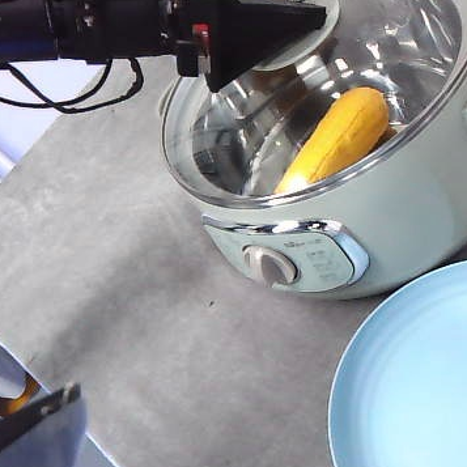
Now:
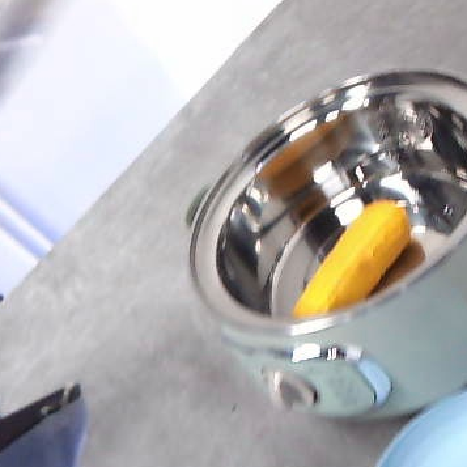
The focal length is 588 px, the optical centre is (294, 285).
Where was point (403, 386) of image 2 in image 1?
[380, 260]
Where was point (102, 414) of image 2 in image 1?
[81, 315]
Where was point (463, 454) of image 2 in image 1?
[435, 328]
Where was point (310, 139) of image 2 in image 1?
hidden
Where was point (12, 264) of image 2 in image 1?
out of view
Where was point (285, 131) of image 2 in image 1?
hidden
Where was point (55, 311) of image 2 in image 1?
[26, 222]
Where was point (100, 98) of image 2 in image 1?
hidden
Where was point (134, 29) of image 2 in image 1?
out of view
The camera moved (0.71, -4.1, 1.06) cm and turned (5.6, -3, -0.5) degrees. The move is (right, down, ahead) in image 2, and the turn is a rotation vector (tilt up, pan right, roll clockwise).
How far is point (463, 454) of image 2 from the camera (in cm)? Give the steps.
In image 1: (435, 328)
Lens distortion: small
Without the rotation = (435, 328) rotated by (-5.6, 3, 0.5) degrees = (469, 389)
Shift in y = 389 − 454 = -65 px
Pixels from centre = 389 − 285 = 104 px
Depth = (focal length × move down − pixels from centre × move ahead) / shift = (588 × (-4.1) − 104 × 1.06) / (-65) = (-2410.8 − 110.24) / (-65) = -2521.04 / (-65) = 38.8 cm
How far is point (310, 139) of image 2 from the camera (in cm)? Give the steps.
In image 1: hidden, so can't triangulate
Depth by eye ≈ 48.2 cm
